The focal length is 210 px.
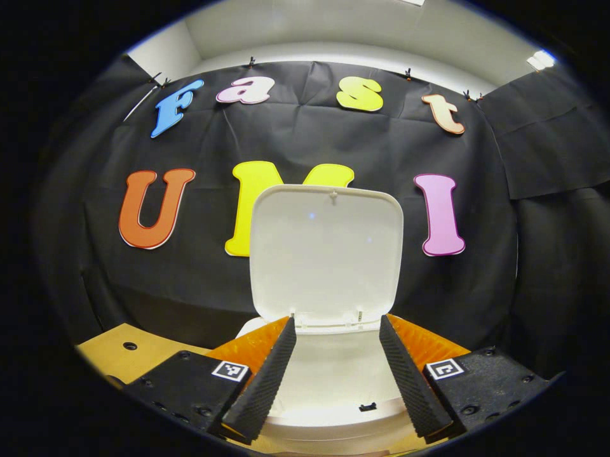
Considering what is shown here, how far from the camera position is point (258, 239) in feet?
0.769

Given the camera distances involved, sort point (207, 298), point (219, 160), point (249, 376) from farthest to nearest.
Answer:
point (219, 160), point (207, 298), point (249, 376)

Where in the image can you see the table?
(121, 352)

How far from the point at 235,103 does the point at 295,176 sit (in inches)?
16.29

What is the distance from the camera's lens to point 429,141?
58.7 cm

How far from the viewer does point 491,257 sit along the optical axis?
1.449ft

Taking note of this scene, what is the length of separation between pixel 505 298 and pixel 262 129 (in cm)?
103.8

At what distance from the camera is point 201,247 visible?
499 millimetres

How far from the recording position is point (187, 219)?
505 mm

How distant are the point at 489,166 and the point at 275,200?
2.589 ft

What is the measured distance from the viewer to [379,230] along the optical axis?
0.770 feet

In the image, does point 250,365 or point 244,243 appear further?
point 244,243

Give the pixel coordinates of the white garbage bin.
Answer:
(324,381)

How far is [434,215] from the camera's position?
532mm

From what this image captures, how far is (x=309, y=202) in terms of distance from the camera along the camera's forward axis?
0.231m

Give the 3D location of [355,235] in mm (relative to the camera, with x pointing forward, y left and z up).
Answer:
(235, -60, -9)

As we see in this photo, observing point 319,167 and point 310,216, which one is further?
point 319,167

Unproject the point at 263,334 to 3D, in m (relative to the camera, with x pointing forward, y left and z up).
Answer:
(0.116, 0.031, -0.078)

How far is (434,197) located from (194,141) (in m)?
0.809
